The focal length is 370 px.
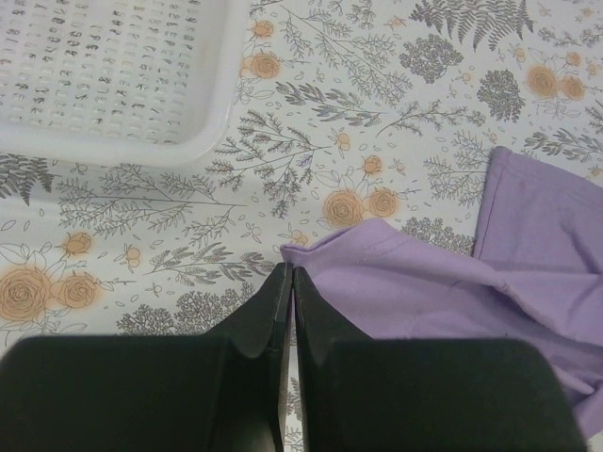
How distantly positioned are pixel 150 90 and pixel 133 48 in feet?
0.144

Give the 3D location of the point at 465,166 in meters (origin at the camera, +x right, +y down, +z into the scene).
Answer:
(0.179, -0.066, 0.383)

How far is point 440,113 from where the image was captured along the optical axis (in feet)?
1.268

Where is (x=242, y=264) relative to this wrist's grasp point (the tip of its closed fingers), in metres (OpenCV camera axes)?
(-0.044, 0.013, 0.178)

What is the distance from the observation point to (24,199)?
0.993 feet

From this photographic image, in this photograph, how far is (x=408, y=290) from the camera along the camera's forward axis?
325 millimetres

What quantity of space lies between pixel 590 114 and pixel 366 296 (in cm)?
35.8

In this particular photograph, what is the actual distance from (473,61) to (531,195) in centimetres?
16.0

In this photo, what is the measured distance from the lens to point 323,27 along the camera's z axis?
1.235 feet

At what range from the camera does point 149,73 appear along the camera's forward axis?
33.6 centimetres

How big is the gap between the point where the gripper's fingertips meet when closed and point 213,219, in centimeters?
19.4

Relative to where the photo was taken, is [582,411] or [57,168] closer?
[57,168]

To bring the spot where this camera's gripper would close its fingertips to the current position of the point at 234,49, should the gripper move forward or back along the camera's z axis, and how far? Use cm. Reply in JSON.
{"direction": "forward", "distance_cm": 9.6}

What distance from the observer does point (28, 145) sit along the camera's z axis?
0.691 feet

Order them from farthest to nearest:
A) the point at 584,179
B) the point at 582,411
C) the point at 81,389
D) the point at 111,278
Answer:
the point at 584,179, the point at 582,411, the point at 111,278, the point at 81,389

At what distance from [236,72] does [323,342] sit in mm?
217

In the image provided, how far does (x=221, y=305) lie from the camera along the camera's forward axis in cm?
31.9

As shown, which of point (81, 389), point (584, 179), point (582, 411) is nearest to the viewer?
point (81, 389)

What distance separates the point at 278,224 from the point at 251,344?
26.6 centimetres

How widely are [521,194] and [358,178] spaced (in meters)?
0.183

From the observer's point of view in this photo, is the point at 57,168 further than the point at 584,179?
No

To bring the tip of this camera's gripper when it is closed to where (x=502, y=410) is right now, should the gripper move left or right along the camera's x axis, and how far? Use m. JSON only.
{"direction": "right", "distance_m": 0.018}

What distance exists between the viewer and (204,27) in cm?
35.3

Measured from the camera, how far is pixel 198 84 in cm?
34.3

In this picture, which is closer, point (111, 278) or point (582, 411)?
point (111, 278)

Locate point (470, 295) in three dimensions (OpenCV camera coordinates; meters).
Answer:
(0.165, 0.061, 0.343)

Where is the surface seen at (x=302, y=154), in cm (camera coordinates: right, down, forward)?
(0.8, -7.1, 35.2)
